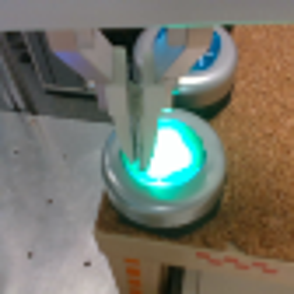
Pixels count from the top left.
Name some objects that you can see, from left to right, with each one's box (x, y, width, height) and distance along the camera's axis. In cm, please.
1. round silver push light: [102, 108, 122, 120]; 18.2 cm
2. round silver push light: [133, 28, 105, 80]; 21.9 cm

